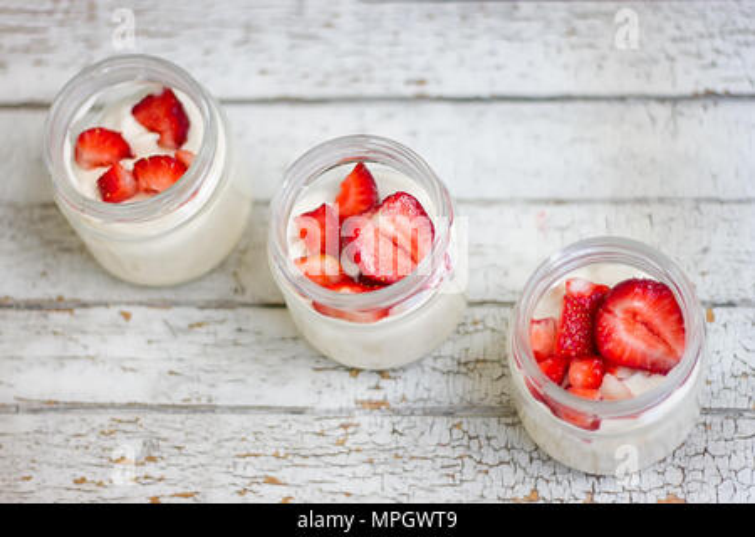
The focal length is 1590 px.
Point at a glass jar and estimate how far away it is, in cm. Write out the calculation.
Position in the image: (608, 420)
Opposite edges: (606, 237), (609, 474)
Apparent size = sqrt((609 - 606)^2 + (474 - 237)^2) = 237 px
Physical size: about 8.7 cm
Distance = focal length * physical size / apparent size = 1590 * 8.7 / 237 = 58.4 cm
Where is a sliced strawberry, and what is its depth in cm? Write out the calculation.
Position in the image: (641, 326)
Opposite edges: (616, 286), (668, 370)
Apparent size = sqrt((668 - 616)^2 + (370 - 286)^2) = 99 px
Physical size: about 3.6 cm
Distance = focal length * physical size / apparent size = 1590 * 3.6 / 99 = 57.8 cm
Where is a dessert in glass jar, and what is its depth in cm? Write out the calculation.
Position in the image: (608, 356)
Opposite edges: (606, 474), (608, 237)
Apparent size = sqrt((608 - 606)^2 + (474 - 237)^2) = 237 px
Physical size: about 8.7 cm
Distance = focal length * physical size / apparent size = 1590 * 8.7 / 237 = 58.4 cm
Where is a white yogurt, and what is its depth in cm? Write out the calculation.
Position in the image: (611, 432)
Opposite edges: (556, 286), (638, 469)
Apparent size = sqrt((638 - 556)^2 + (469 - 286)^2) = 201 px
Physical size: about 7.4 cm
Distance = focal length * physical size / apparent size = 1590 * 7.4 / 201 = 58.5 cm
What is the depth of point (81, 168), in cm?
63.0
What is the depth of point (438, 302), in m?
0.60
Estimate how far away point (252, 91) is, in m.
0.68
